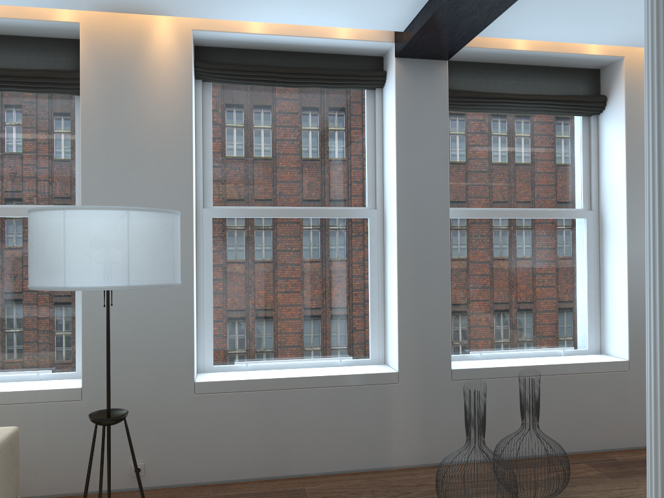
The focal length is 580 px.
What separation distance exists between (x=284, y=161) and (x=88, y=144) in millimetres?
1350

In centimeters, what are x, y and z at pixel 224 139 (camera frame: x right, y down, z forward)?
(-79, -80, 420)

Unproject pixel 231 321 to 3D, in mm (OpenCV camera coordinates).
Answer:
(-724, 528, 4159)

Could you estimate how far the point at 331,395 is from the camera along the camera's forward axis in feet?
13.0

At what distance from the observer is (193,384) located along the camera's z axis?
3.78 meters

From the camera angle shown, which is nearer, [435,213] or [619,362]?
[435,213]

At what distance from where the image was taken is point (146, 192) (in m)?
3.73

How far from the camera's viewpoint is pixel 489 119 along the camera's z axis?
4592mm

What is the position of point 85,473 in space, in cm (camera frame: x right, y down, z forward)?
(-156, 142, 365)

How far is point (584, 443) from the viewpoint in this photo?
4.30m

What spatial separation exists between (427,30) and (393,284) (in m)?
1.72

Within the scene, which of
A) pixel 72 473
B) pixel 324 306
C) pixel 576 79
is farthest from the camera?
pixel 576 79

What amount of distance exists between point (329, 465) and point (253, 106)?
2618 mm

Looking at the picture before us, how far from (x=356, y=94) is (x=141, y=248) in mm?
2387

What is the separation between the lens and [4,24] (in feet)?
12.1

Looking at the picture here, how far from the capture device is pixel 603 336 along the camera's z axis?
15.3ft

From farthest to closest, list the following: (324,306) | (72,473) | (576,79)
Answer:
(576,79) → (324,306) → (72,473)

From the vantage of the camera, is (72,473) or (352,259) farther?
(352,259)

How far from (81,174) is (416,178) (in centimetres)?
224

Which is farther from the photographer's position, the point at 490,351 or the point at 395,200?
the point at 490,351

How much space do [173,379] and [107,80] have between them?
1981mm

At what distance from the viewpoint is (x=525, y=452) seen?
3.82 meters

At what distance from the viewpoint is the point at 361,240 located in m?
4.35
